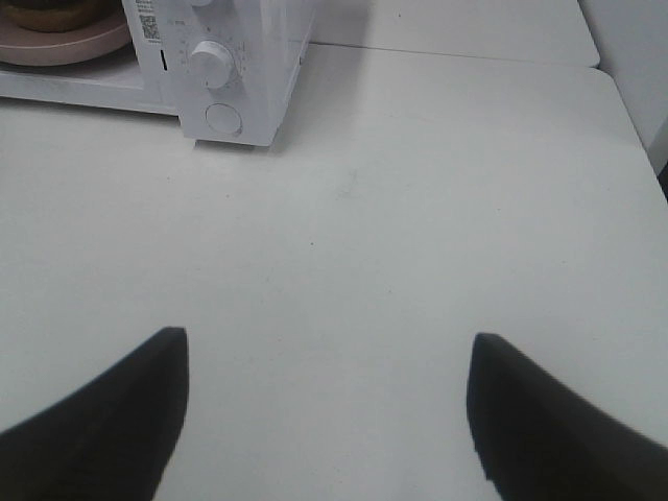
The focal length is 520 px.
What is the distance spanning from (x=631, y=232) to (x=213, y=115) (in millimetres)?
398

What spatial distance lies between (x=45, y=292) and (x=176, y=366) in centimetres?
36.1

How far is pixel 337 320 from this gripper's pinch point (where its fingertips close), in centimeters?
28.2

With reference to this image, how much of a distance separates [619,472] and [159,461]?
0.08 meters

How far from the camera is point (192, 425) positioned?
343mm

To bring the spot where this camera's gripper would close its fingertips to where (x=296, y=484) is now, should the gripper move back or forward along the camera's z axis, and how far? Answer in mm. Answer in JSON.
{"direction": "forward", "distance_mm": 199}

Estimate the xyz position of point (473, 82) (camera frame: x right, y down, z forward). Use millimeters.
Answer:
(167, -178, 631)

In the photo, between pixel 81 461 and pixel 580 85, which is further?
pixel 580 85

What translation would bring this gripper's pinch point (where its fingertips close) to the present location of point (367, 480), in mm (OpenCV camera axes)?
(20, 122, 201)

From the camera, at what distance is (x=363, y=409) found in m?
0.35

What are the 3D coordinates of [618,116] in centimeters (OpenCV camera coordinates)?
(31.9, -12.9, 59.2)

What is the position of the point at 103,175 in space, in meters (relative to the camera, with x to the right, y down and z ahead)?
(-0.222, -0.053, 0.505)

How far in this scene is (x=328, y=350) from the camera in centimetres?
38.2

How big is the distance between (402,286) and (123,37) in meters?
0.40

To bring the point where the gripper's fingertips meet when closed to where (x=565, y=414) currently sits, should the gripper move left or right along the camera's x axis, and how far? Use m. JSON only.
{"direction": "right", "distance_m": 0.037}

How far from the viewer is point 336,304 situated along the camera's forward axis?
410 mm

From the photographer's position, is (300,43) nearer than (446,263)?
No

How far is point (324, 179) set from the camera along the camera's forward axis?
0.51 meters

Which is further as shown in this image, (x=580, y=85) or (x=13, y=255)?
(x=580, y=85)

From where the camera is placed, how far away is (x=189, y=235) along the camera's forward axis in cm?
45.6

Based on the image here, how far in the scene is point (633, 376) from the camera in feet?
1.23

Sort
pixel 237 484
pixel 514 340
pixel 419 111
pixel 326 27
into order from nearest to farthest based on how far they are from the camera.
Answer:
pixel 237 484 → pixel 514 340 → pixel 419 111 → pixel 326 27

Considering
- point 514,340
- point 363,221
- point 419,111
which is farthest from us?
point 419,111

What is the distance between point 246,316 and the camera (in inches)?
15.78

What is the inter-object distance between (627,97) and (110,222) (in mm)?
574

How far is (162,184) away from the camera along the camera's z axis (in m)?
0.50
